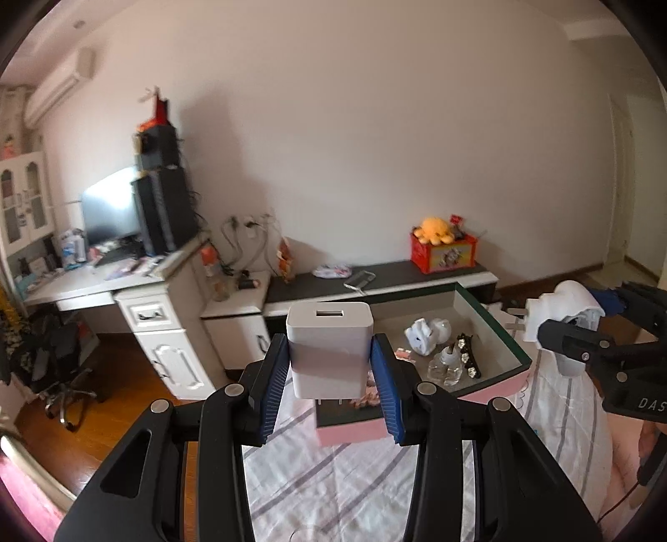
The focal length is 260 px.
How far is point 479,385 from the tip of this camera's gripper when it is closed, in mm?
219

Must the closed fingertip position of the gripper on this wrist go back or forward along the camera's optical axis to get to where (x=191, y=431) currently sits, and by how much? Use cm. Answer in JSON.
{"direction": "back", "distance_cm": 7.1}

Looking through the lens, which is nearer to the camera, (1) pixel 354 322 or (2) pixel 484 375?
(1) pixel 354 322

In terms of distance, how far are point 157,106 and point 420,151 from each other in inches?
51.57

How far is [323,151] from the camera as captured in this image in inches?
45.45

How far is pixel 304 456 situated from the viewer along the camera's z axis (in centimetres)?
23.4

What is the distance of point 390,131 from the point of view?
1131 millimetres

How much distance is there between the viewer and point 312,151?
1.149 meters

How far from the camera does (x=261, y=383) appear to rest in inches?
3.06

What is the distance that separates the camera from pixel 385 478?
7.82 inches

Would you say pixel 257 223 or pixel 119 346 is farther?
pixel 119 346

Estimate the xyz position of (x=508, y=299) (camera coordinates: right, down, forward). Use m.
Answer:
(1.335, 0.189, 1.535)

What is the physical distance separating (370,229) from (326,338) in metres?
1.270

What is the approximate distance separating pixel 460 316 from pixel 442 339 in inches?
4.05

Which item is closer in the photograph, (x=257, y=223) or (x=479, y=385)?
(x=479, y=385)

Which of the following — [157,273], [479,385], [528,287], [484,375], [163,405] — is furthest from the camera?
[528,287]

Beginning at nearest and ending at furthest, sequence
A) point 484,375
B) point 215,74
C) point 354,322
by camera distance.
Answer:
point 354,322 → point 484,375 → point 215,74

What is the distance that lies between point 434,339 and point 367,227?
1040 mm

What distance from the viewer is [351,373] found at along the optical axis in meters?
0.117

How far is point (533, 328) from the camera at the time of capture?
0.121 m

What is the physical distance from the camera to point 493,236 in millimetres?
1403

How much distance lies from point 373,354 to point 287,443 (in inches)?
8.86

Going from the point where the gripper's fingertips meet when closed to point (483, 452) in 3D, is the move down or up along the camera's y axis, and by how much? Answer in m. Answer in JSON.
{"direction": "down", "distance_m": 0.018}

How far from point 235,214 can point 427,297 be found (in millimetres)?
1088

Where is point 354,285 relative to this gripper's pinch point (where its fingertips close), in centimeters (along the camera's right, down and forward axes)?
(13.3, 2.0, 107.5)

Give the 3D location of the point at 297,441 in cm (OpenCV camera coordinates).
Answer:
(-3.4, 19.6, 25.3)

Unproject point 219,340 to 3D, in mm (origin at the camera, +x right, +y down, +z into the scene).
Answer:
(-507, 314, 1110)
